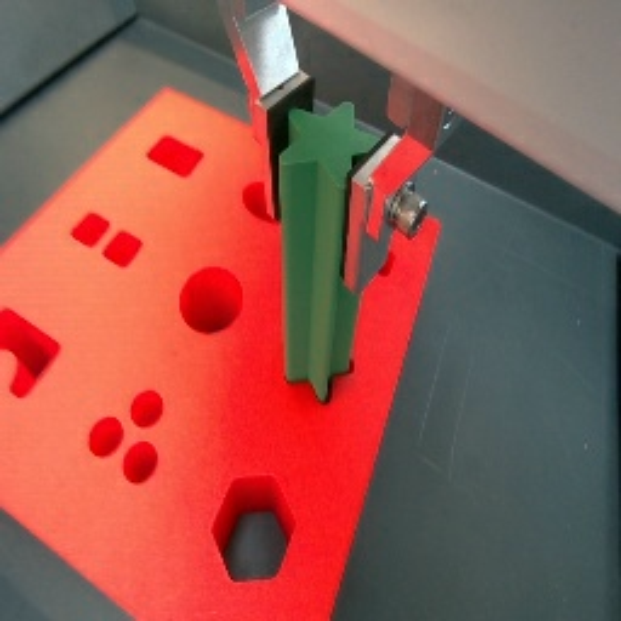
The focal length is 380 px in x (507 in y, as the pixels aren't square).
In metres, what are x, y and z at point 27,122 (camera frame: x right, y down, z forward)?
(-0.249, -0.128, 0.339)

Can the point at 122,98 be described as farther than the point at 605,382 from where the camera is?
Yes

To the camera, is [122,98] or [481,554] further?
[122,98]

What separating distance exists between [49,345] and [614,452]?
35.0 cm

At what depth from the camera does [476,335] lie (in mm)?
280

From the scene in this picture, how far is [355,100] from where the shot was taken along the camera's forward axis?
14.77 inches

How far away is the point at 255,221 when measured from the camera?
0.24 meters

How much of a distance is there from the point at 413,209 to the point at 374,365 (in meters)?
0.11

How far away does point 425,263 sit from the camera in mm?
235

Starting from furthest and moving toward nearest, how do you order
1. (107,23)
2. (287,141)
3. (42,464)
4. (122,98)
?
1. (107,23)
2. (122,98)
3. (42,464)
4. (287,141)

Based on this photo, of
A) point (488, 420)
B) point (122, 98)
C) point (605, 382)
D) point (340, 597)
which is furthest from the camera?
point (122, 98)

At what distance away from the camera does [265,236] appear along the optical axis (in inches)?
9.36

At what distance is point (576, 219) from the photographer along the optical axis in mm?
336

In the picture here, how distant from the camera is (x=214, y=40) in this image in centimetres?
40.9

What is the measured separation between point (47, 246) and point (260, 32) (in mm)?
173

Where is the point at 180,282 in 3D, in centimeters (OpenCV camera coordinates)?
(-7.1, -1.2, 21.8)

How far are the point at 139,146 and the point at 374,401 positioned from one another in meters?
0.21

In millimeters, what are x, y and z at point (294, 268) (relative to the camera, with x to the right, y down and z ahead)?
(-3, -13, 150)

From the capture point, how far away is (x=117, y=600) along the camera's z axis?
149mm

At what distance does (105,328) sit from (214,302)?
0.205 feet

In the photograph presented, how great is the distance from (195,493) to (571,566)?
0.21 meters

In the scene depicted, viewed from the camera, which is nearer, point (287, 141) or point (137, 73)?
point (287, 141)

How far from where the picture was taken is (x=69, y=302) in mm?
206
